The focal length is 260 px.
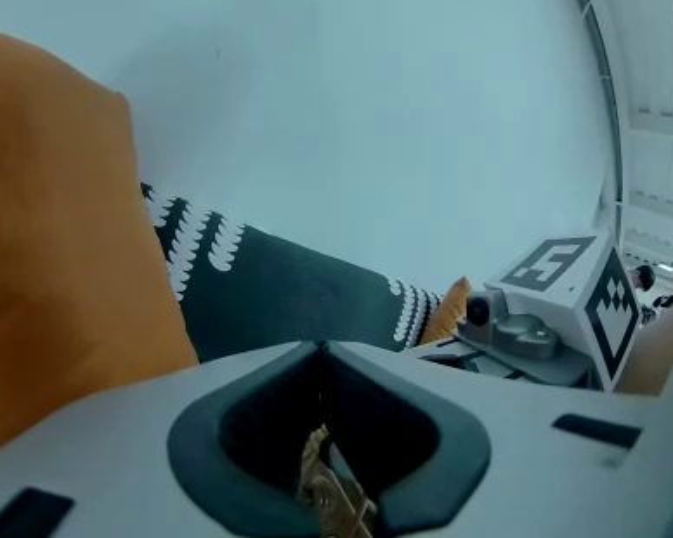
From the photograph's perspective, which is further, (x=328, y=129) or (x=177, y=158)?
(x=328, y=129)

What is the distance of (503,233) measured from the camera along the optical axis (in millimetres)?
1177

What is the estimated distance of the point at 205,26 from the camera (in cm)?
33.7

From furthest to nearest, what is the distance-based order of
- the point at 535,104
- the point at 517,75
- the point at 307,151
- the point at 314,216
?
the point at 535,104 → the point at 517,75 → the point at 314,216 → the point at 307,151

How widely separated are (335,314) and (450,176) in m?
0.606

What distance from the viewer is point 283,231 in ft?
1.976

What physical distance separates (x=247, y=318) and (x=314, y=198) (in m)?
0.315

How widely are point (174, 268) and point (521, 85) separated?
4.795 feet

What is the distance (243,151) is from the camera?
486 millimetres

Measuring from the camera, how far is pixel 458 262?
1049 millimetres

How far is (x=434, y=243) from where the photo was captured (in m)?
0.917

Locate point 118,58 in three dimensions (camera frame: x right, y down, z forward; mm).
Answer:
(-392, -362, 284)

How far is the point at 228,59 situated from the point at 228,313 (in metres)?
0.510

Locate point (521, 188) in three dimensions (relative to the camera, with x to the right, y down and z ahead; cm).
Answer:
(93.1, -36.8, 113.6)

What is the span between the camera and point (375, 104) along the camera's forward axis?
0.594 metres

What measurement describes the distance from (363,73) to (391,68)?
0.323 feet

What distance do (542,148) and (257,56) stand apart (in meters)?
1.486

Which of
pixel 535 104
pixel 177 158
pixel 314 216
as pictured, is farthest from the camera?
pixel 535 104

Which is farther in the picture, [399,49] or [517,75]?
[517,75]

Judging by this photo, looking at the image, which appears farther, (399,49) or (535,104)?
(535,104)

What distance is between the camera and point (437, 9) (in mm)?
557

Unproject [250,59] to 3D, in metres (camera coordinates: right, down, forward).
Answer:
(-0.172, -0.418, 0.409)

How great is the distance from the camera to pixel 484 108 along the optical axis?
2.649 ft
